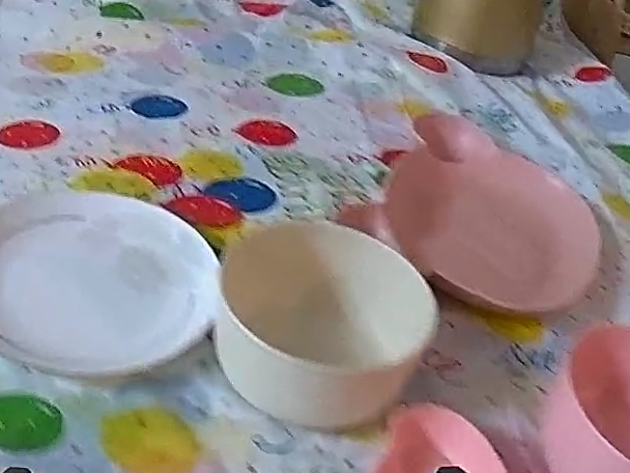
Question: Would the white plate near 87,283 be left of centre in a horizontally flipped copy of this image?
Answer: no

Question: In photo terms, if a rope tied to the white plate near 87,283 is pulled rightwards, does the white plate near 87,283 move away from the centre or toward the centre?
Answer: toward the centre

